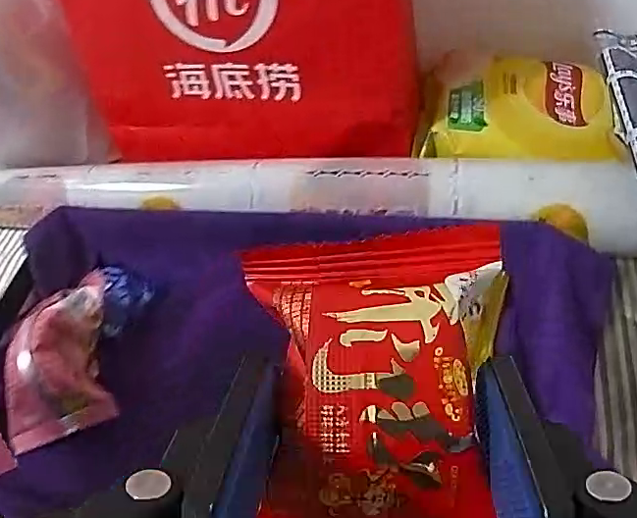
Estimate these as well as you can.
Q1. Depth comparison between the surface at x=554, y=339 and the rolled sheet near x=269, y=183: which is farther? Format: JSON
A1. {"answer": "rolled sheet near x=269, y=183"}

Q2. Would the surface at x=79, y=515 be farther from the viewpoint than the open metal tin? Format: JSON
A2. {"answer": null}

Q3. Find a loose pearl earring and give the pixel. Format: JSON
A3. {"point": null}

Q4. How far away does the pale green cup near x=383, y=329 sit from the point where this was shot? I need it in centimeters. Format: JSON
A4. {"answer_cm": null}

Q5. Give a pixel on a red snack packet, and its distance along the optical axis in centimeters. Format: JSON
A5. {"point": [377, 394], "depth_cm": 10.4}

